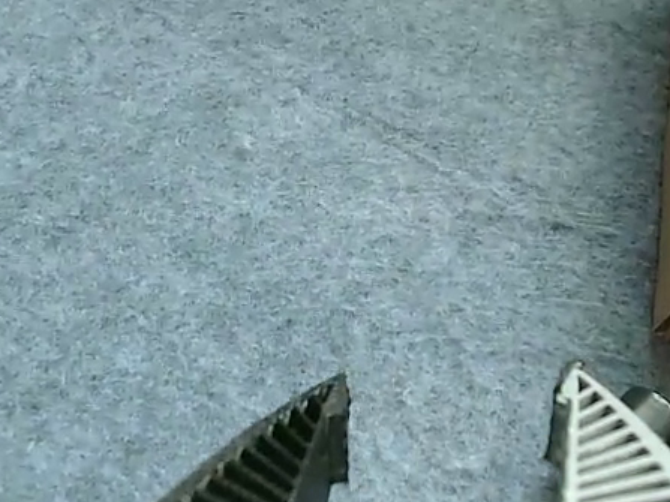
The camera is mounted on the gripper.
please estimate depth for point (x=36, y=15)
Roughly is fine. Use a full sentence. The depth at point (x=36, y=15) is 0.28 m.
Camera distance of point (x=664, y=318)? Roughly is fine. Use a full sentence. Along the camera's viewing axis, point (x=664, y=318) is 0.20 m out.
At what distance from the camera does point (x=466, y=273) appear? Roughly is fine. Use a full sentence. Along the camera's viewing axis, point (x=466, y=273) is 0.22 m out.
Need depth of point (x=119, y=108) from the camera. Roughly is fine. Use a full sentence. Looking through the camera, point (x=119, y=108) is about 0.26 m away.
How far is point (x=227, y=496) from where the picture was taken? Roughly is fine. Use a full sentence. Relative to the camera, point (x=227, y=496) sits at a depth of 0.10 m.
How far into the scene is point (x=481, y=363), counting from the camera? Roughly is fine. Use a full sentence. From the look of it, point (x=481, y=363) is 0.20 m from the camera.
